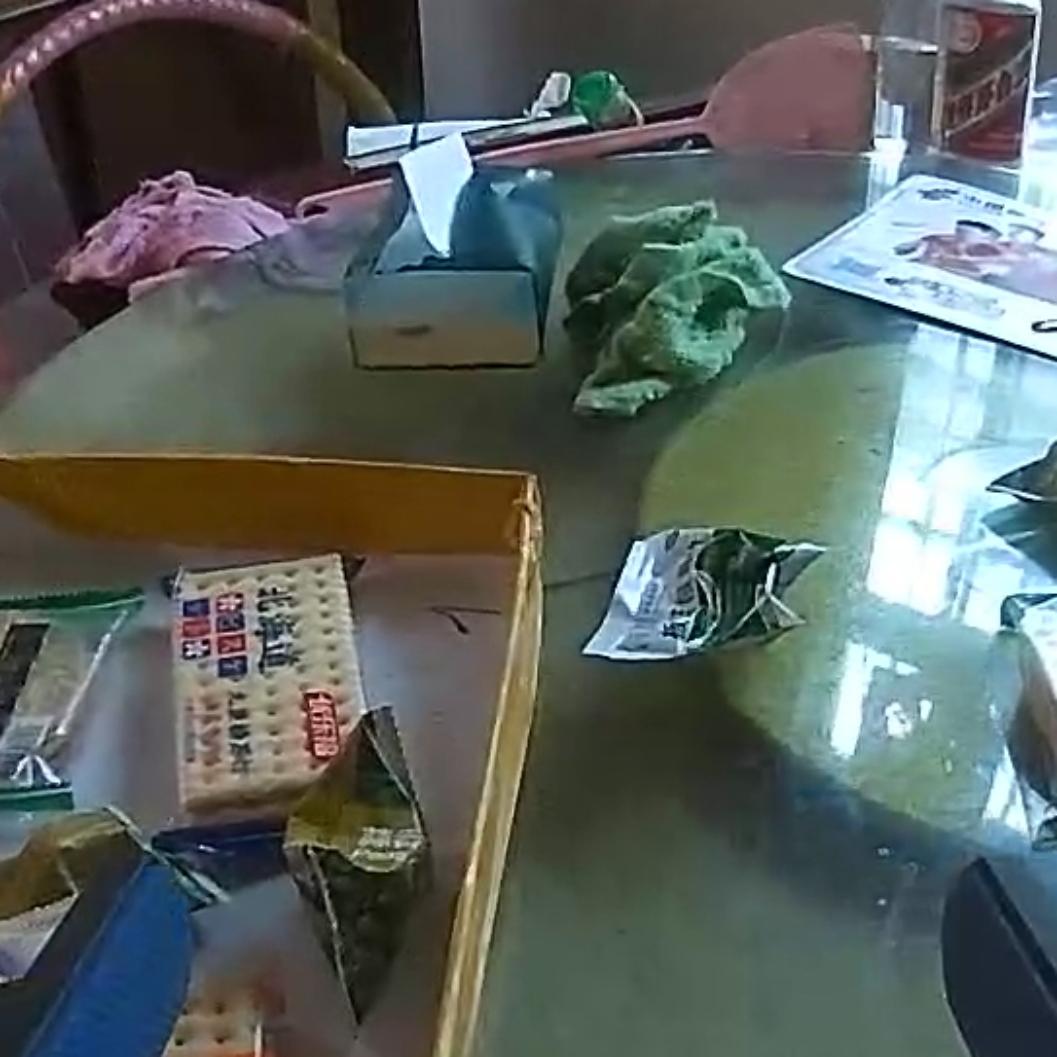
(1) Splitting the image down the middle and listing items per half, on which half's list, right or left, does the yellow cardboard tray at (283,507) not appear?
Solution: right
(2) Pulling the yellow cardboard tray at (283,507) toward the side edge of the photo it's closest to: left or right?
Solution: left
